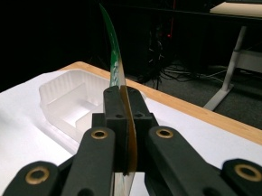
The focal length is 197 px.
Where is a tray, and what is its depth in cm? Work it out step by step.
Pixel: (68, 102)
Opposite edges: (53, 124), (88, 72)
Size in pixels = sqrt((88 - 53)**2 + (124 - 72)**2) = 63 px
Actual size ~ 16.1 cm
Depth = focal length * actual size / size in pixels = 197 * 16.1 / 63 = 50.3 cm
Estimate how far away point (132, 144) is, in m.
0.07
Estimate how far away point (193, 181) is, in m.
0.05
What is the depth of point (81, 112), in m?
0.52
